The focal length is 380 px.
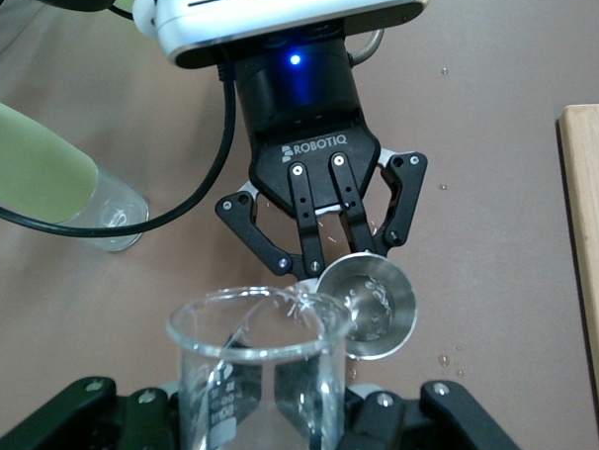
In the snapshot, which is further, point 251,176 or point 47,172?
point 47,172

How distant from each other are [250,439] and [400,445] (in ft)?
0.120

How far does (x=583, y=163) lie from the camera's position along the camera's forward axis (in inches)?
12.53

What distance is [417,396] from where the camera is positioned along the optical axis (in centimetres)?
30.0

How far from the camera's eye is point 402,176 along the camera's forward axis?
0.675 ft

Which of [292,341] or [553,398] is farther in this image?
[553,398]

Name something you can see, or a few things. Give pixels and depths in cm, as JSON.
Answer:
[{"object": "jigger", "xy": [372, 304], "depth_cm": 19.0}, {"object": "bottle", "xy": [43, 173], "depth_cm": 29.9}]

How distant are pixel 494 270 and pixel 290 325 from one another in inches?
9.14

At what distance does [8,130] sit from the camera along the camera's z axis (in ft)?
0.888

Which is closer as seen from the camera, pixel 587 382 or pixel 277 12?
pixel 277 12

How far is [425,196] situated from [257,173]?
0.209 metres

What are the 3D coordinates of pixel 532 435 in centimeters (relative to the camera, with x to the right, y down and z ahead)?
(17.0, 15.4, 27.5)

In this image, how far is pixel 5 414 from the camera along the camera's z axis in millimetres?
372

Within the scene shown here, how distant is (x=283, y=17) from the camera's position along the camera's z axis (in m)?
0.167

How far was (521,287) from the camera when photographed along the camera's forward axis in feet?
1.024

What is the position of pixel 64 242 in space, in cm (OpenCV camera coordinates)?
(-26.6, 2.0, 43.2)

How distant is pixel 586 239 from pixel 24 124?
440mm

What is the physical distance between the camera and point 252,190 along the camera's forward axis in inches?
8.45
